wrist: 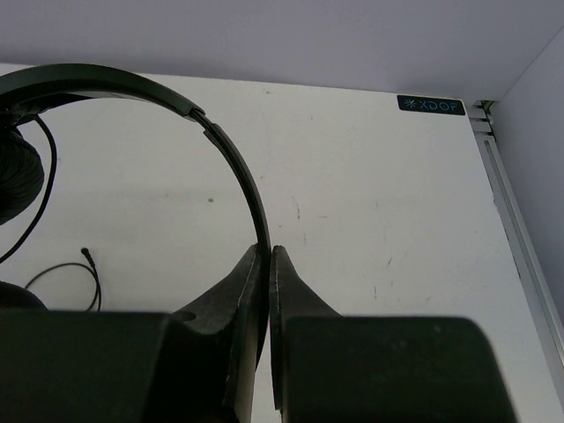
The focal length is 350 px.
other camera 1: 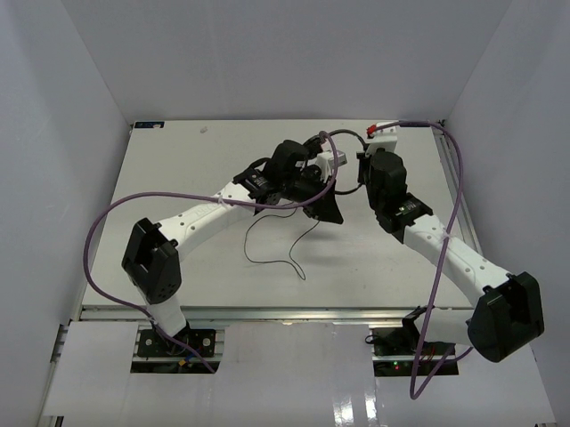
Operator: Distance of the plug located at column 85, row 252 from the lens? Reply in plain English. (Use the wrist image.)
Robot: Depth: 39 cm.
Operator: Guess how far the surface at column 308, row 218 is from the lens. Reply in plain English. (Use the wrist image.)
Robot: Its depth is about 44 cm.
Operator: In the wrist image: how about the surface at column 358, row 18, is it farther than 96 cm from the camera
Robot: no
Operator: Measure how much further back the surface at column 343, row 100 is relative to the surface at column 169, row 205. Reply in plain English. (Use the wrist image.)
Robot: 11 cm farther.
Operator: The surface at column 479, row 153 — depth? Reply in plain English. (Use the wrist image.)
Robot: Approximately 51 cm.
